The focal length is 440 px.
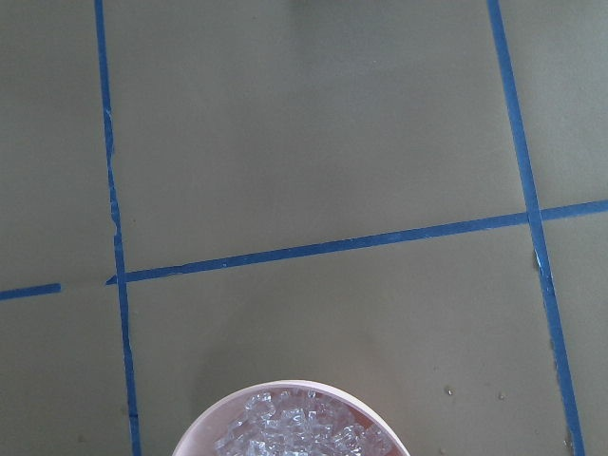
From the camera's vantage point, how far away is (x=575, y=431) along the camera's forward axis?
0.370 meters

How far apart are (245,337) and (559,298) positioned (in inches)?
11.28

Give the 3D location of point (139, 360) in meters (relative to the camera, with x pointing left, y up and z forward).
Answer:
(0.170, -0.137, 0.449)

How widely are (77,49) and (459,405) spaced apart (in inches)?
21.19

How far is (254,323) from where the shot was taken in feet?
1.407

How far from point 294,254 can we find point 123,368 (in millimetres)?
214

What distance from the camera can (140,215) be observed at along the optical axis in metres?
0.460

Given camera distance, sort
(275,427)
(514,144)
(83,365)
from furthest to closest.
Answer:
1. (83,365)
2. (514,144)
3. (275,427)

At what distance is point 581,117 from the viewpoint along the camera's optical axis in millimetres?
387

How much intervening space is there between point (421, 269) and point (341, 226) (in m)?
0.084

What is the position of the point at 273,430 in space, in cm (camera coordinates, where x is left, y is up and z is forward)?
(2.7, -17.3, 37.2)

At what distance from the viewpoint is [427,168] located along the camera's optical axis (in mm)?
409

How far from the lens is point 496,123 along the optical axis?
15.76 inches

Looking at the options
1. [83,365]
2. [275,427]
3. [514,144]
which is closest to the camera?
[275,427]

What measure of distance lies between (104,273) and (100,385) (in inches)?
4.55

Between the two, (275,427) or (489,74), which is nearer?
(275,427)

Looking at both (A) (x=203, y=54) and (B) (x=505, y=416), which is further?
(A) (x=203, y=54)

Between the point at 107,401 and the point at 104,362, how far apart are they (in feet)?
0.129

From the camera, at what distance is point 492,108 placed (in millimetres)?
402

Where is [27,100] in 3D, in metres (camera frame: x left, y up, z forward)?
(0.316, 0.144, 0.497)

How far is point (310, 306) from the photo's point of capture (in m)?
0.420

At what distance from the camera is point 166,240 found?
0.452m

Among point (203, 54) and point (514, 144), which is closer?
point (514, 144)
